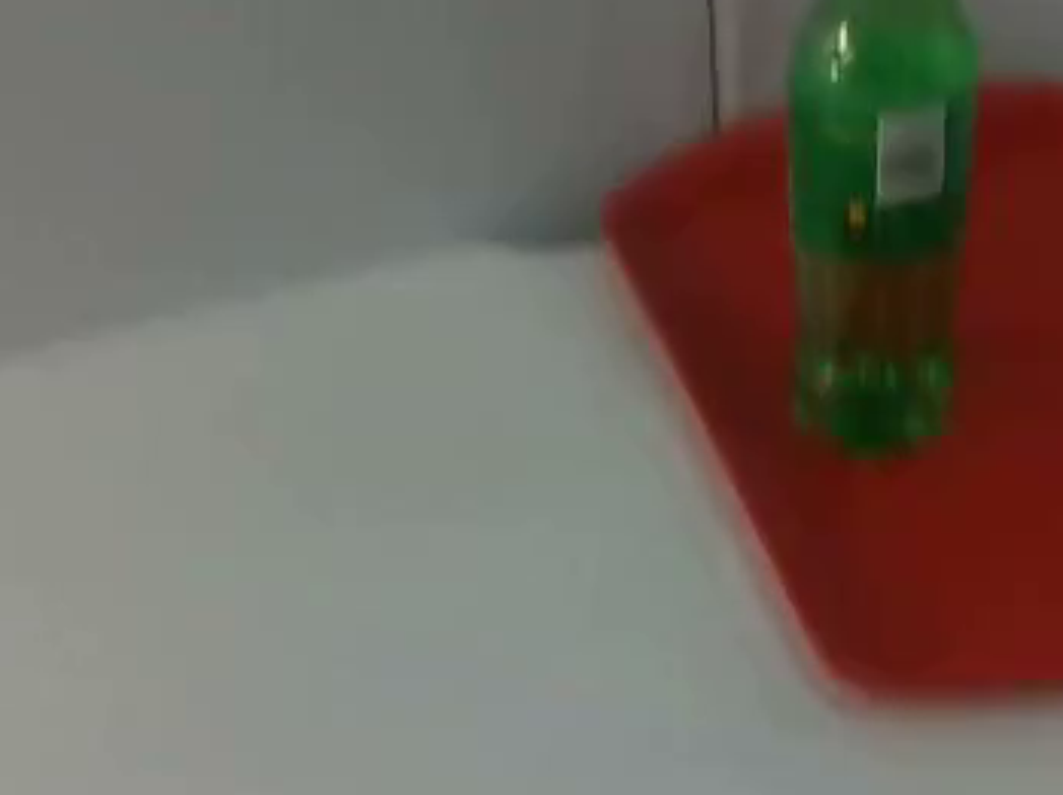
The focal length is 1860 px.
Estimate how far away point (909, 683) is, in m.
0.608
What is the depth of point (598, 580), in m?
0.674
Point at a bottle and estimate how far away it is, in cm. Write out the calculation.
Pixel: (884, 56)
Opposite edges: (790, 129), (973, 129)
Span in the image = 973 - 790 = 183 px
True span ~ 6.1 cm
Depth = focal length * true span / span in the image = 1860 * 6.1 / 183 = 62.0 cm
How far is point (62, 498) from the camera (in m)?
0.739
